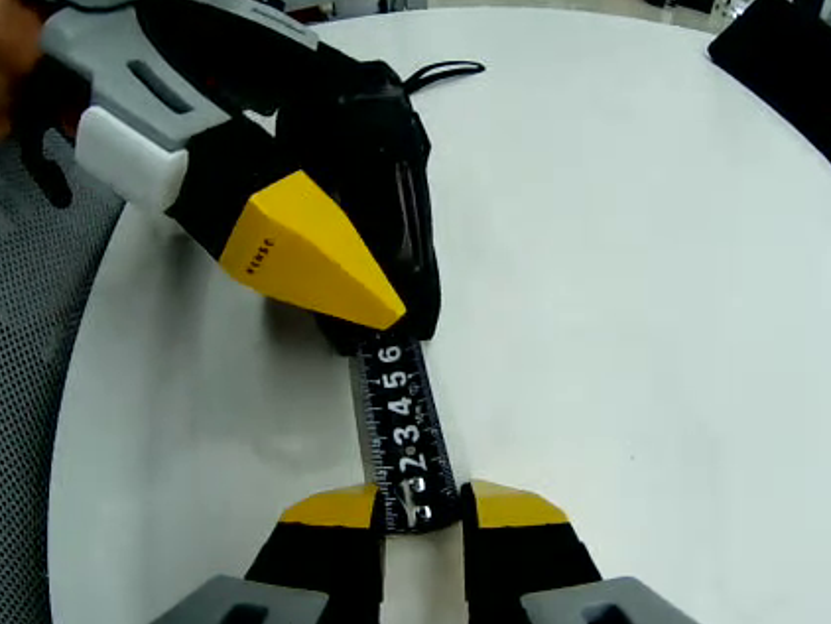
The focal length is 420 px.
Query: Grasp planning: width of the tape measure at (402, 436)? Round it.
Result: The tape measure at (402, 436): about 2 cm.
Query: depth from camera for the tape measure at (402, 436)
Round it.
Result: The depth is 12 cm.
